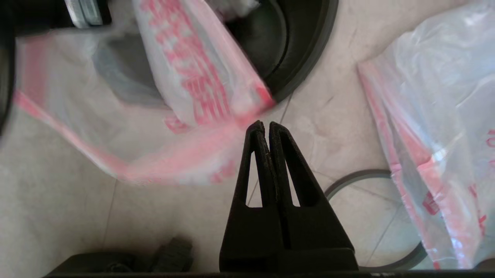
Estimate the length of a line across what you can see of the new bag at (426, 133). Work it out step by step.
Physical size ≈ 38.6 cm
Endpoints: (426, 19), (426, 251)
Size in the image = 251 − 19 = 232 px
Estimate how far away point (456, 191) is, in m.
0.34
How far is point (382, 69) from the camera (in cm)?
42.1
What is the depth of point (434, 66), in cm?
39.0
